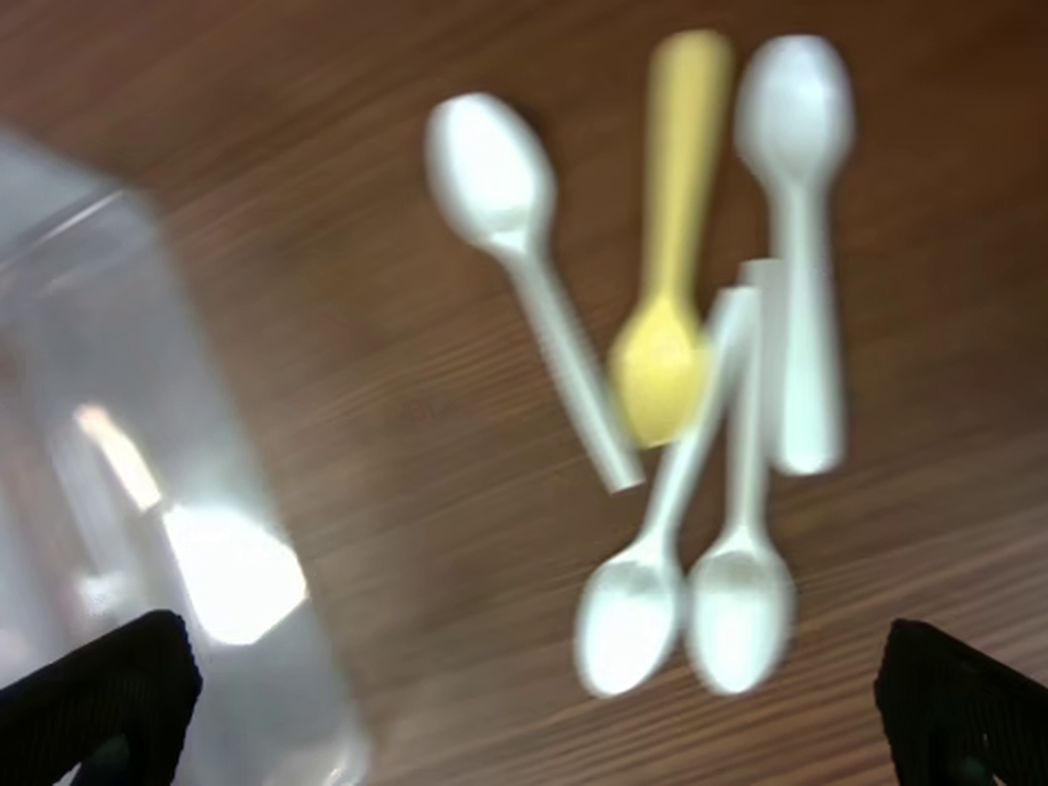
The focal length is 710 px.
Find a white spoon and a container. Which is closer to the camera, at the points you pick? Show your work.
White spoon: at (485, 160), depth ≈ 28.2 cm
Container: at (57, 509), depth ≈ 33.4 cm
Comparison: 28.2 < 33.4
Answer: white spoon
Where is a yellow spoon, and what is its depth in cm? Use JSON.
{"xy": [660, 348], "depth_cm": 27.5}
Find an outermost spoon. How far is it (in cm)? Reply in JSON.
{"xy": [636, 592], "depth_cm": 28.1}
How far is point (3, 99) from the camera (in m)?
0.344
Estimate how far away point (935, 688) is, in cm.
8.2
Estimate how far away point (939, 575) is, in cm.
26.2
